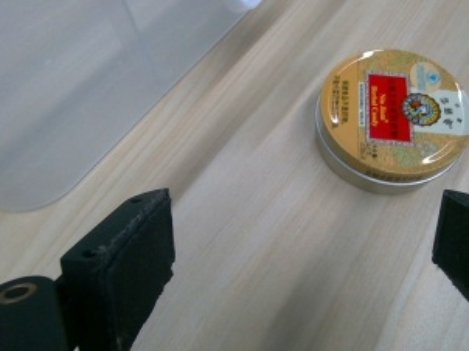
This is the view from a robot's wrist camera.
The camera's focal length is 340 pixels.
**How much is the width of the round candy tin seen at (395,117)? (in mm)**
Roughly 72 millimeters

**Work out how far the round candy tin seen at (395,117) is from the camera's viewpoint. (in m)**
Roughly 0.151 meters

